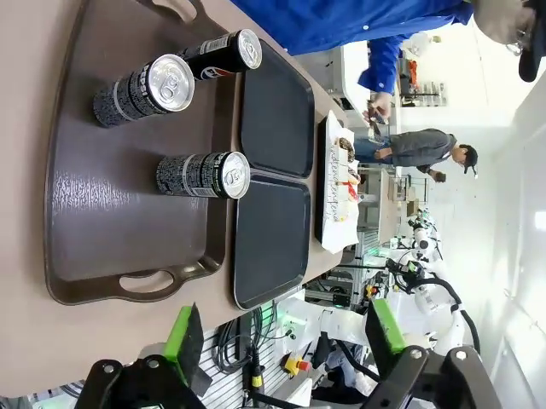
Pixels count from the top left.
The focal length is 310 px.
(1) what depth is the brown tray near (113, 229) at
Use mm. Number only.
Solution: 325
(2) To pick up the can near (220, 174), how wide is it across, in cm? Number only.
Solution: 4.7
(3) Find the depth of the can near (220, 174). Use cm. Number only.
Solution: 31.3
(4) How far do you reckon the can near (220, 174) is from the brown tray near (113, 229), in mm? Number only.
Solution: 144
